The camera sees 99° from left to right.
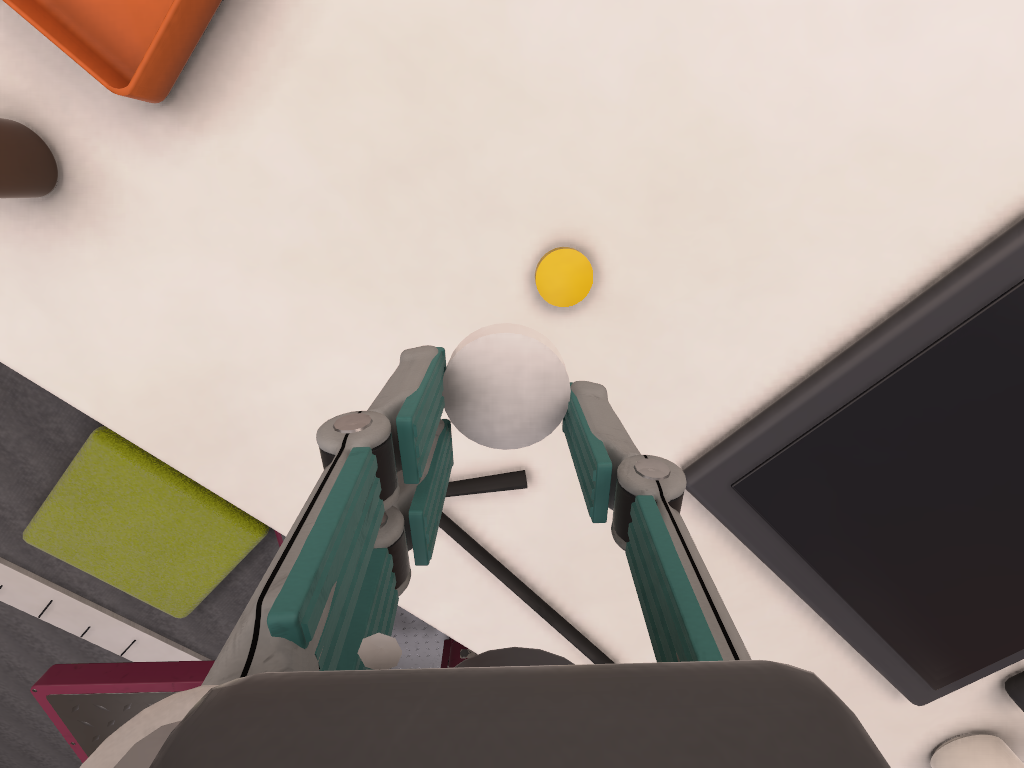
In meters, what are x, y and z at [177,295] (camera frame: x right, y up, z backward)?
(-0.239, 0.063, -0.312)

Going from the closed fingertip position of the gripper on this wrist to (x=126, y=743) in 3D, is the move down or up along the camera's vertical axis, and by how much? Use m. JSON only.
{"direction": "down", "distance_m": 0.017}

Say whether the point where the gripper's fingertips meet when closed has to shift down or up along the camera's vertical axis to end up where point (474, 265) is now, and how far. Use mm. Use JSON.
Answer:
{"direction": "up", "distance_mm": 98}

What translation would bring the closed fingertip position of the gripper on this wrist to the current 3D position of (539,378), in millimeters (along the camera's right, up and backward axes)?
(10, 17, 2)

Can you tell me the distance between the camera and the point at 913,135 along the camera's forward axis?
10.96 inches

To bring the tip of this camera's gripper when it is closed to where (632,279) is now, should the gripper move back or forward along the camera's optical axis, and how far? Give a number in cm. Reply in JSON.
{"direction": "forward", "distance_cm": 18.1}

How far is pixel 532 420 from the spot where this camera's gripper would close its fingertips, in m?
0.009

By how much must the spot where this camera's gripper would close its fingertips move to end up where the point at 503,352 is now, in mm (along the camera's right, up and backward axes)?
(-1, 24, 4)

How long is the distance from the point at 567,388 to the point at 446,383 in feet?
0.122

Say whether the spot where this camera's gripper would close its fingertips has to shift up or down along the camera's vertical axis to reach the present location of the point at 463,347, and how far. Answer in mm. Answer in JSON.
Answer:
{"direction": "up", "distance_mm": 26}

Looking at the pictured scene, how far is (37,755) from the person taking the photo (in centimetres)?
180.8

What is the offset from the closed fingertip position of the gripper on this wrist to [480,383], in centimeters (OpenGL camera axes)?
(-0.8, 1.5, 0.3)

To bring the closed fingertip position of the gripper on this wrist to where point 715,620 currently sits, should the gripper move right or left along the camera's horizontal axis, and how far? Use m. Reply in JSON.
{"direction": "right", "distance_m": 0.032}

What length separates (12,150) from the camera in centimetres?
25.0

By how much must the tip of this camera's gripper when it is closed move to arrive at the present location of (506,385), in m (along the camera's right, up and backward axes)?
(0.000, 0.015, 0.002)

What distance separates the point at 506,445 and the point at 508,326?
1.52 inches

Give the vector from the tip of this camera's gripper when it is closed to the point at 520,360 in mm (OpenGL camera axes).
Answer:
(4, 22, 4)

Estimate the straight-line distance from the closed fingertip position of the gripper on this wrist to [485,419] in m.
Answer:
0.008

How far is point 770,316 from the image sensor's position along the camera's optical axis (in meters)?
0.326
